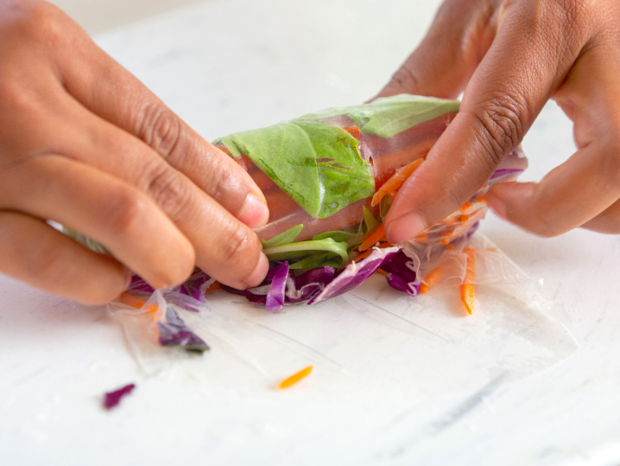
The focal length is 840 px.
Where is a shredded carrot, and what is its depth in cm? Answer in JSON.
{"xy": [469, 281], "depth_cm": 26.2}
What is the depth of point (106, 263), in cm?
23.4
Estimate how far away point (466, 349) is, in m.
0.235
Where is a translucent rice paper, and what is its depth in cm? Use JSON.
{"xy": [372, 334], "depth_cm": 24.0}
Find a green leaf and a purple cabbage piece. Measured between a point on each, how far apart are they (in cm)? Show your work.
Green leaf: pixel (391, 113), depth: about 27.2 cm
Purple cabbage piece: pixel (355, 274), depth: about 25.2 cm
Gap in the image plane: about 5.2 cm
Depth gap = 27.2 - 25.2 = 2.0 cm
Straight-line distance = sqrt(gap in the image plane^2 + depth gap^2) = sqrt(5.2^2 + 2.0^2) = 5.6 cm
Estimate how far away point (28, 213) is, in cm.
23.2
